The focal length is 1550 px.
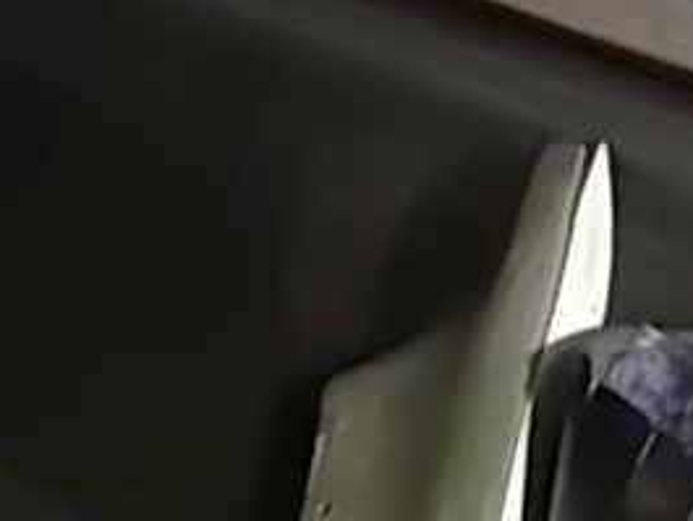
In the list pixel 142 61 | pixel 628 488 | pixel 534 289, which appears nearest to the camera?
pixel 628 488

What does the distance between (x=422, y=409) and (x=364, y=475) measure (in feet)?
0.139

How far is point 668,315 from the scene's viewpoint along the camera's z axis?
87.5 centimetres

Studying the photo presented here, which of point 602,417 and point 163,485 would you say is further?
point 163,485

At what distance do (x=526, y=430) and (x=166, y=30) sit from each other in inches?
14.72

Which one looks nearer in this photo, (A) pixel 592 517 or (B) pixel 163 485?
(A) pixel 592 517

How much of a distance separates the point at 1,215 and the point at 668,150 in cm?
40.2

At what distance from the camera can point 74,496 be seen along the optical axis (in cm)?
98.2

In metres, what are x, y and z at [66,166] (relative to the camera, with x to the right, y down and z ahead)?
(-0.167, -0.057, 0.977)

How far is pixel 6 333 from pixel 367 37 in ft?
0.931

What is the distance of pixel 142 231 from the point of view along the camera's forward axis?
3.243ft

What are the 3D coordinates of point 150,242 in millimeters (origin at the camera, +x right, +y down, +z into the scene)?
(-120, -11, 992)

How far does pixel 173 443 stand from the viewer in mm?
995

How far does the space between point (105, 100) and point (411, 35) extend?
0.625 ft

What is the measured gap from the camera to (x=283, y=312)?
0.999m

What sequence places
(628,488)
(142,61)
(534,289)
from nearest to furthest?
(628,488) < (534,289) < (142,61)

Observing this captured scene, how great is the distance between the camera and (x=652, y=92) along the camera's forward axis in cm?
95.9

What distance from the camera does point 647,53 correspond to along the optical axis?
38.28 inches

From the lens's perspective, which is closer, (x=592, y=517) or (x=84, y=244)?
(x=592, y=517)

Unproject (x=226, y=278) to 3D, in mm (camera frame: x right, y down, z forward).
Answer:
(-74, 12, 1001)

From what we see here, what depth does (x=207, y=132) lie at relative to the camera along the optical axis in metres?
0.991

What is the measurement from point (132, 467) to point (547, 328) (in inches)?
13.41

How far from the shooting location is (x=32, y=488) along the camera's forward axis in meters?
0.979
